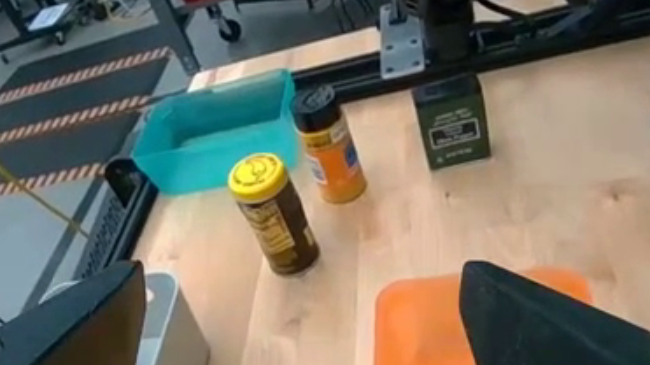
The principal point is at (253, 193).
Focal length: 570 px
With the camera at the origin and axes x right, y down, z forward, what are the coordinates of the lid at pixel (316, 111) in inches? (2.2, -2.8, 19.8)
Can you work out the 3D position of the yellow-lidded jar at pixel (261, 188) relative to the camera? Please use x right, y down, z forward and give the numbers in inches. (0.3, -0.1, 17.9)
